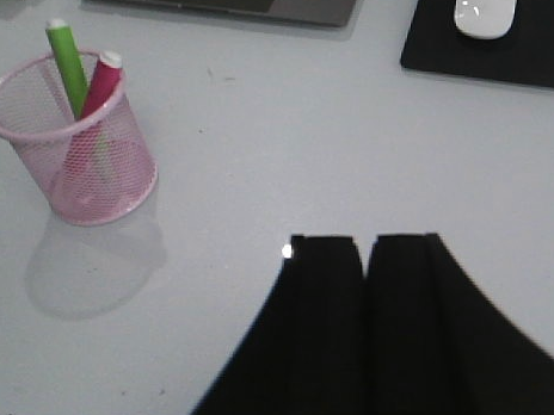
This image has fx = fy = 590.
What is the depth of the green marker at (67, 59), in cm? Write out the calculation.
Actual span ~ 6.2 cm
Opposite edges: (54, 19), (83, 106)
Span in the image = sqrt((83 - 54)**2 + (106 - 19)**2) = 92 px
Distance from the camera = focal length * actual span / span in the image = 590 * 6.2 / 92 = 39.8 cm
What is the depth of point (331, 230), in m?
0.429
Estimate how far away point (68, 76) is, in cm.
41.2
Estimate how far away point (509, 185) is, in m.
0.454
